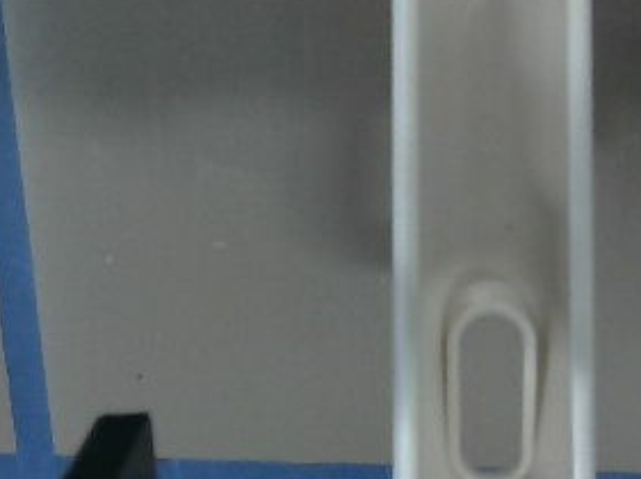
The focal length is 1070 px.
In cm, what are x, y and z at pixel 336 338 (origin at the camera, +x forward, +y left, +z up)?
(26.6, -0.4, -2.4)

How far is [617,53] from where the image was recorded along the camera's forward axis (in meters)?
0.23

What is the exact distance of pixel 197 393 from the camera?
27.6cm

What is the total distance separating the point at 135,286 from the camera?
0.877ft

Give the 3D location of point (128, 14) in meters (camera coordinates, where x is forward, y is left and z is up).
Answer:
(0.242, 0.043, 0.051)

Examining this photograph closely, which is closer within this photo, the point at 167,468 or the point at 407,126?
the point at 407,126

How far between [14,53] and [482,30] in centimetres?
11.7

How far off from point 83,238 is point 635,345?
13.6 centimetres

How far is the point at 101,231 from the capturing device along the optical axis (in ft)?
0.86

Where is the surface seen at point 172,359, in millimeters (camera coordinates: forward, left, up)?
(273, 37, -30)

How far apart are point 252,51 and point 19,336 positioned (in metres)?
0.10

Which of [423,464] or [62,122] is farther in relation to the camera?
[62,122]

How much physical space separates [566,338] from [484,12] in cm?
5.9

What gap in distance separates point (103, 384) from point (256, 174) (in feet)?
0.23

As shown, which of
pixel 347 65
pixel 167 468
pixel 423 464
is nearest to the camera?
pixel 423 464

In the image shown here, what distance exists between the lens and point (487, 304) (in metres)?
0.17

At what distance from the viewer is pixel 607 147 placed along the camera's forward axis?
23.9 cm

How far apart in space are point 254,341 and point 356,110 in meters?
0.07

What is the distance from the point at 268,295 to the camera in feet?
0.86

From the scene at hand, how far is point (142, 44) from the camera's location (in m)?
0.24

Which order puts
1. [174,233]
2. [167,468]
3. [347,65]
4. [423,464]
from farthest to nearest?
[167,468]
[174,233]
[347,65]
[423,464]

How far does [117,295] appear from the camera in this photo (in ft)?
0.88
